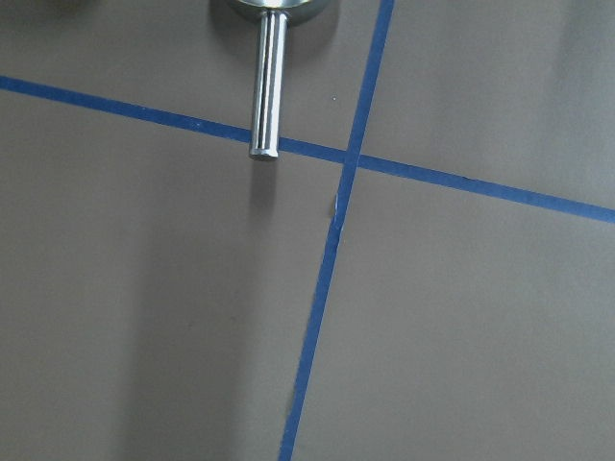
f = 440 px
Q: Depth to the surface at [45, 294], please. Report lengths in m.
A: It's about 0.341 m away.
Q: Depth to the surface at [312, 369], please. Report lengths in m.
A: It's about 0.342 m away.
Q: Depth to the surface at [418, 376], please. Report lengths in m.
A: It's about 0.341 m away.
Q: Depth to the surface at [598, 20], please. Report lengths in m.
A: It's about 0.329 m away.
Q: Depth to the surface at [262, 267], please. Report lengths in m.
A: It's about 0.339 m away.
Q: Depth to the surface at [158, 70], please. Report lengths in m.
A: It's about 0.334 m away.
